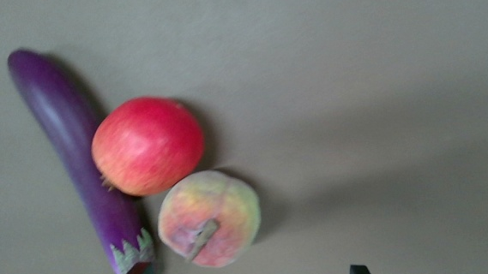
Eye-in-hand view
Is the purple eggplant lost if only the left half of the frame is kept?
no
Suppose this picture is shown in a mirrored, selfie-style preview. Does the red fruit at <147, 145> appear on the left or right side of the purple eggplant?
left
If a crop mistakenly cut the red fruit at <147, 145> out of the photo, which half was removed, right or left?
left
